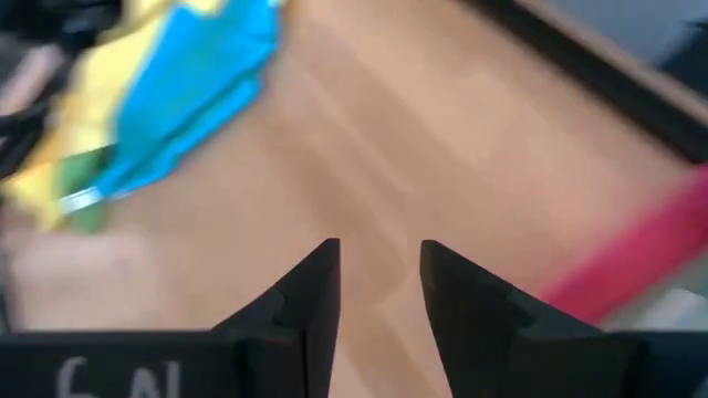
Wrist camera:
Pixel (x=123, y=71) sits 44.3 cm from the camera.
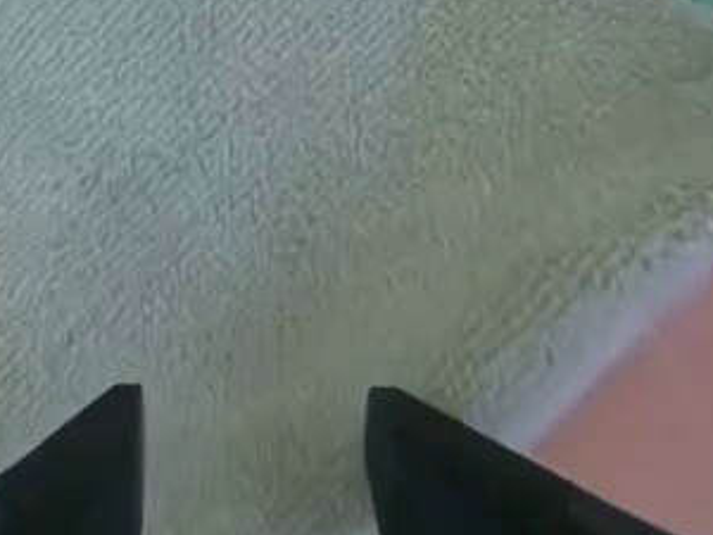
Pixel (x=55, y=146) sits 13.7 cm from the camera.
